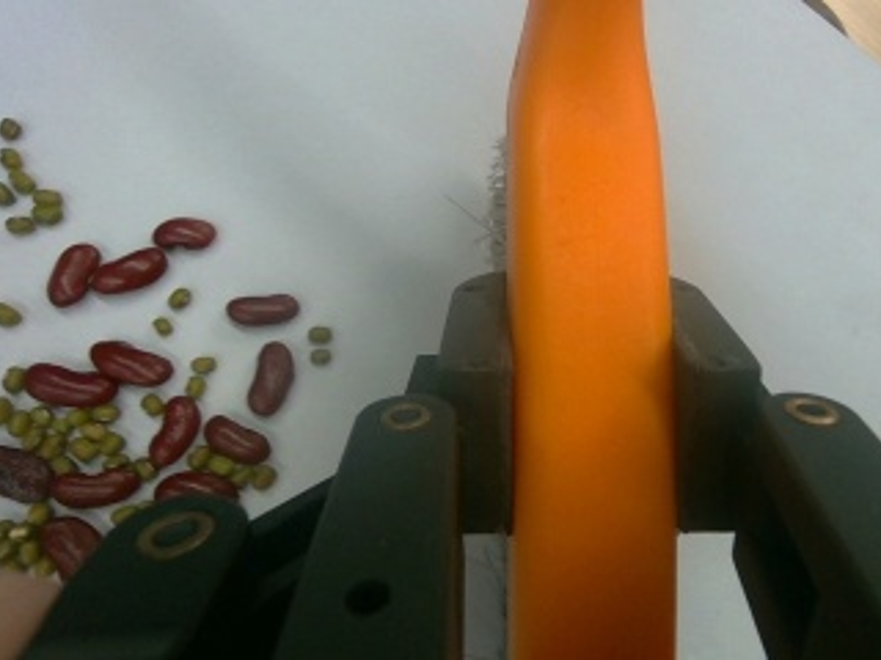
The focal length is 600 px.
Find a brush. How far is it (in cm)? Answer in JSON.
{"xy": [585, 166], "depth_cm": 7.2}
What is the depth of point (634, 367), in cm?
7.0
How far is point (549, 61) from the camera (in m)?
0.073
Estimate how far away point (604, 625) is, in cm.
6.9
